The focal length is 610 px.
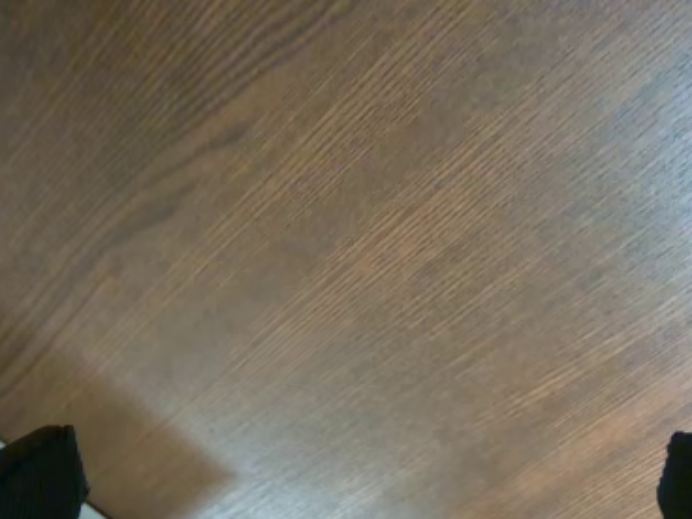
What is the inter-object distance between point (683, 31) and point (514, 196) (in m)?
0.089

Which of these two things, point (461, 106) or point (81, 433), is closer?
point (461, 106)

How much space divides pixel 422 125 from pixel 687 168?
0.109 metres

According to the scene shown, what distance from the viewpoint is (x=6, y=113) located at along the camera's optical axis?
0.902 ft

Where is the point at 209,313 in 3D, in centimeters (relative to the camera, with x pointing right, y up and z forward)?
(-6.7, -2.6, 30.5)

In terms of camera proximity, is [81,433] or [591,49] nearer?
[591,49]

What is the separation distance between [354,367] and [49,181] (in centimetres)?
16.9

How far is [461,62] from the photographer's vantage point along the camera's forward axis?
23.7 centimetres

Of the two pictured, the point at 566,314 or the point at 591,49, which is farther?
the point at 566,314

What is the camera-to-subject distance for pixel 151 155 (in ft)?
0.896

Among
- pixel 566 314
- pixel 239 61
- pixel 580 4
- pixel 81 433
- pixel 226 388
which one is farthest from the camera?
pixel 81 433

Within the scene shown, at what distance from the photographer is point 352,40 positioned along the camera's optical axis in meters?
0.239

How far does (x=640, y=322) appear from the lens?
274 mm

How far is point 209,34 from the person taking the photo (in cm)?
24.7

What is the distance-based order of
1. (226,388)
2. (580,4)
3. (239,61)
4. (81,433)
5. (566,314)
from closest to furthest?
(580,4)
(239,61)
(566,314)
(226,388)
(81,433)

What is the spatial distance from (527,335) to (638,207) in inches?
3.01

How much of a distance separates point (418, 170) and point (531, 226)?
55mm

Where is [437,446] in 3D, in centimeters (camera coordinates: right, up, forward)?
(4.8, -9.7, 32.0)

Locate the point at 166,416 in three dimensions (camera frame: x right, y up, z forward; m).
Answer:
(-0.097, -0.085, 0.337)

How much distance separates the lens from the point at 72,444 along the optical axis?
0.319 feet

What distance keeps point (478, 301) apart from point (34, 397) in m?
0.249

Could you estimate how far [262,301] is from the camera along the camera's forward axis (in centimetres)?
29.7

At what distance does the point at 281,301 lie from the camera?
29.6cm
